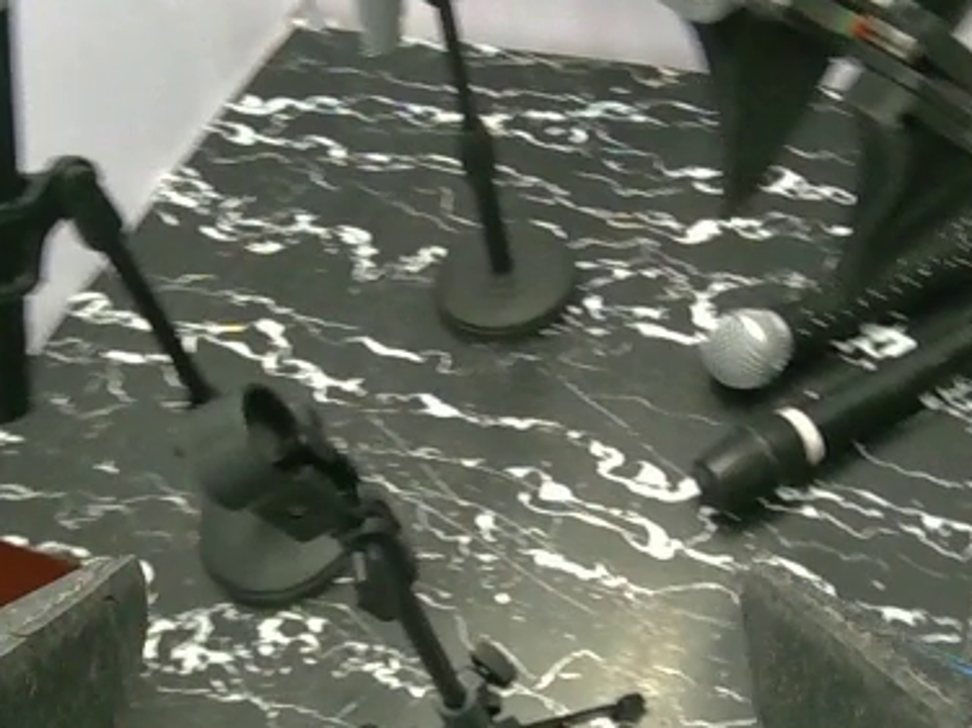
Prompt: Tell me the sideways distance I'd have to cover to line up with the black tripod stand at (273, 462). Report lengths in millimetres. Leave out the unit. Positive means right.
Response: -43

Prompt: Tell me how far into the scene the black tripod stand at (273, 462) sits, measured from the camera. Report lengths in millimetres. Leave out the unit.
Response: 254

